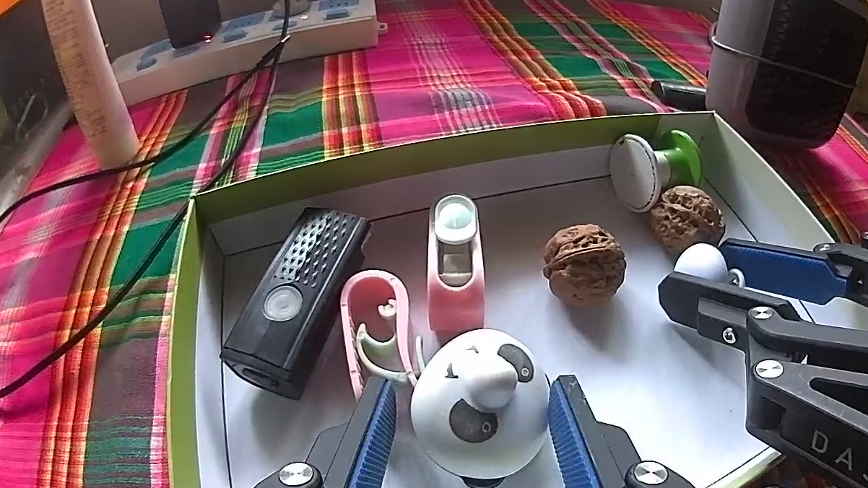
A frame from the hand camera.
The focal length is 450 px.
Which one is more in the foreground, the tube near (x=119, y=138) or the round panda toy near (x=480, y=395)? The round panda toy is closest.
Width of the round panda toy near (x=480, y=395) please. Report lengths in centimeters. About 3.8 cm.
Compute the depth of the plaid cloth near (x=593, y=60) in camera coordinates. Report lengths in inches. The depth is 11.7 in.
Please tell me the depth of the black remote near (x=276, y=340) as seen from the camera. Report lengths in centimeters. Close to 12.0 cm.
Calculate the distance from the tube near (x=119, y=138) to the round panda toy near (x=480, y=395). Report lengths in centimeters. Around 26.4 cm, point to point.
